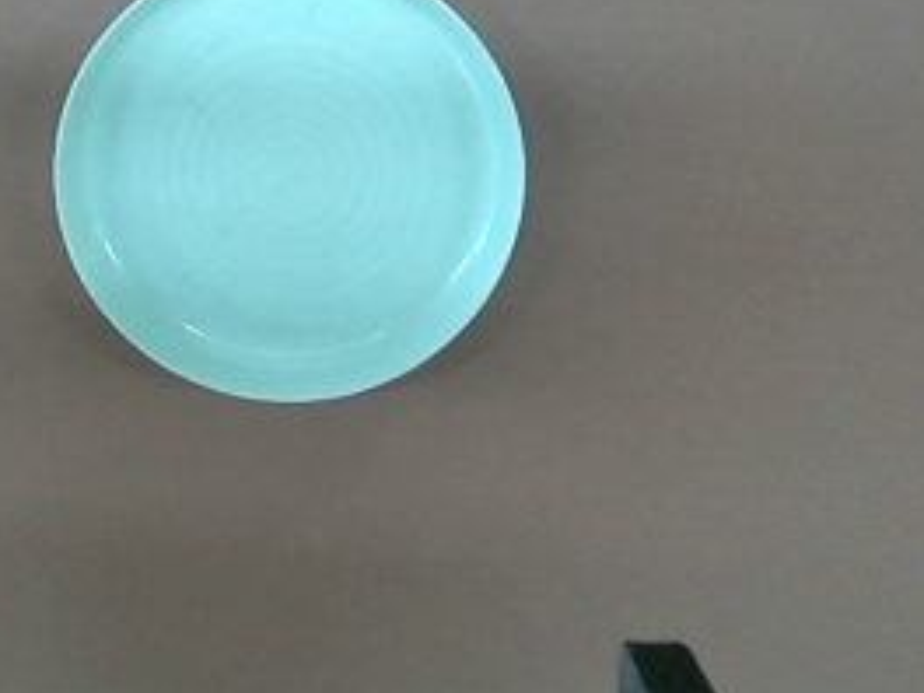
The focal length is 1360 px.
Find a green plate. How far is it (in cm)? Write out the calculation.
Position in the image: (288, 162)
Opposite edges: (57, 175), (523, 175)
Apparent span = 523 - 57 = 466 px
Physical span ≈ 18.3 cm
Distance from the camera = focal length · physical span / apparent span = 1360 · 18.3 / 466 = 53.4 cm
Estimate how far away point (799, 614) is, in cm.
59.5
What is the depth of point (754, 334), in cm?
56.4
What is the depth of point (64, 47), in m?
0.534
